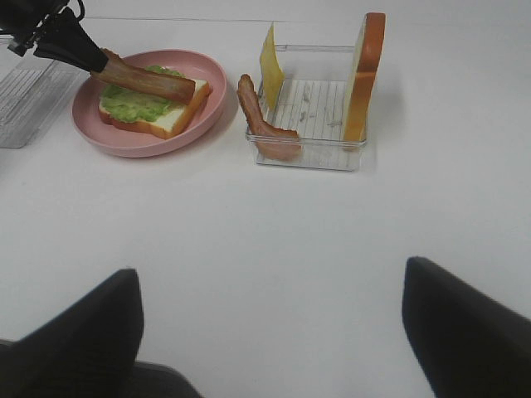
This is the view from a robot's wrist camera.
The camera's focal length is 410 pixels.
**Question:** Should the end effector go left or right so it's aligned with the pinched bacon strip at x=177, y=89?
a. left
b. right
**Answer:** a.

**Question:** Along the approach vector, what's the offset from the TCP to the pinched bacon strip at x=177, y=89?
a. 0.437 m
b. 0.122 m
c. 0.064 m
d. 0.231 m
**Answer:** a.

